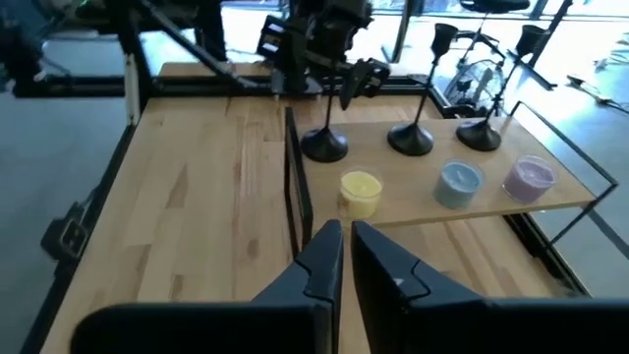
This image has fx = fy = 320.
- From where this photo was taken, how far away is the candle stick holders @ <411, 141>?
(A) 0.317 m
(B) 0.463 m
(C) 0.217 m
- B
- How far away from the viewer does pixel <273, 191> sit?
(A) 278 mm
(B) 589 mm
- B
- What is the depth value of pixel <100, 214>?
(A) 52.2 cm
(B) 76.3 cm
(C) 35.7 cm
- A
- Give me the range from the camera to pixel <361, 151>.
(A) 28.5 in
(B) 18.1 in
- B
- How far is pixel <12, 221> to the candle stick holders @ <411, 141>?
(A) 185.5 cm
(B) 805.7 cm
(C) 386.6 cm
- A
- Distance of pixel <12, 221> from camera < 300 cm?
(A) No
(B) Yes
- B
